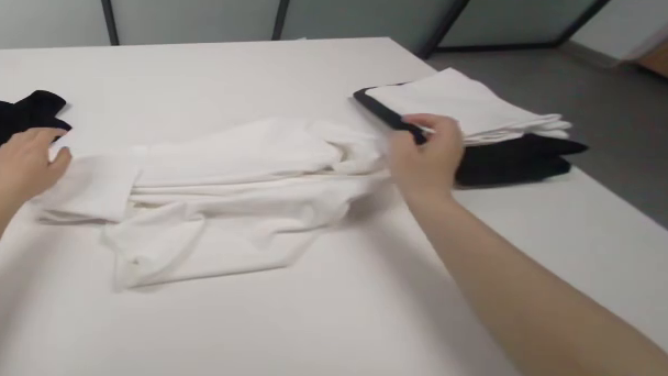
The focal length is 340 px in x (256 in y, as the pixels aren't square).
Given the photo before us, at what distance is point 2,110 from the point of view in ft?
1.48

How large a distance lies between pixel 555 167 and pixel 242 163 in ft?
1.49

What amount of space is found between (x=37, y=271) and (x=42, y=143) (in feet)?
0.66

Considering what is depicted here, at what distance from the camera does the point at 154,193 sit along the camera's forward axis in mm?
428

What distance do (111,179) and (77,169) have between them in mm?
65

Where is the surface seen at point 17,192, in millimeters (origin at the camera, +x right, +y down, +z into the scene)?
(-322, 25, 286)

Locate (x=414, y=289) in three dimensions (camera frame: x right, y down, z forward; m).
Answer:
(0.070, 0.137, 0.486)

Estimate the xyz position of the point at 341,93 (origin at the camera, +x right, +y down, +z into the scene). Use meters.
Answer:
(0.025, -0.252, 0.748)

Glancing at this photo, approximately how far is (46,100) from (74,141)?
0.17m

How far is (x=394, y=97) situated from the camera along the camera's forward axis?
695mm

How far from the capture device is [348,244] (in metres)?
0.50

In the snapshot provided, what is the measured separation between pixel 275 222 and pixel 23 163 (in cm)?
32.0

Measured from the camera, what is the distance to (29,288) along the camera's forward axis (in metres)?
0.32

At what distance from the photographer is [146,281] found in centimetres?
36.8

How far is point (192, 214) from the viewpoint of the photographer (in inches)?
16.72

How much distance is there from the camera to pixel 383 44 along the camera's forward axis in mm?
985

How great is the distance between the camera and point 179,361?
34.8cm
